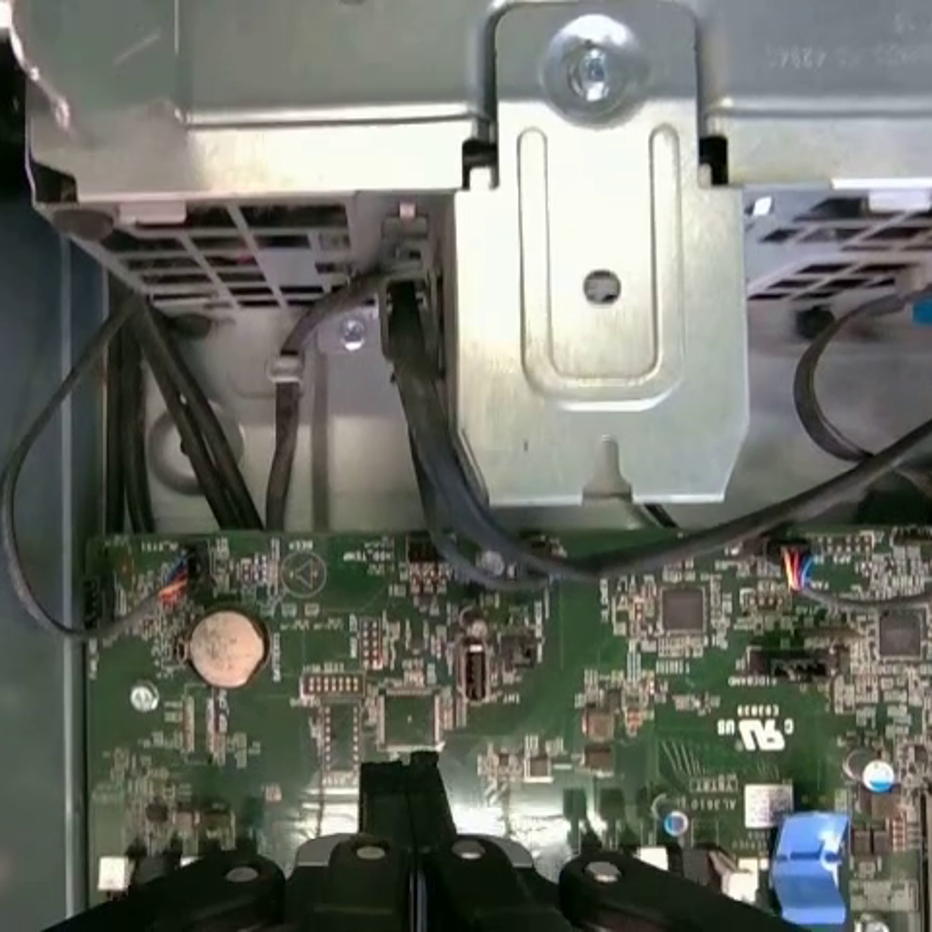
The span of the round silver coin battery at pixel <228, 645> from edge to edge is 2.0 centimetres.
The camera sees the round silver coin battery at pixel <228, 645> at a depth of 20.4 centimetres.
